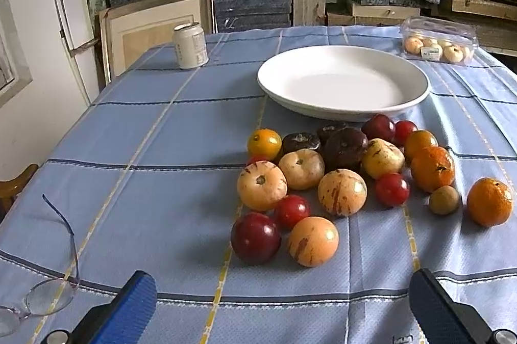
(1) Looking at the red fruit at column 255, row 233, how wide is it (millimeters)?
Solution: 40
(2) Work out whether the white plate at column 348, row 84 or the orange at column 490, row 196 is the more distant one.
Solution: white plate
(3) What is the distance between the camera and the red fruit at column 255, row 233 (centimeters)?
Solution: 24
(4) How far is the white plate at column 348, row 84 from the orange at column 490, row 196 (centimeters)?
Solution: 31
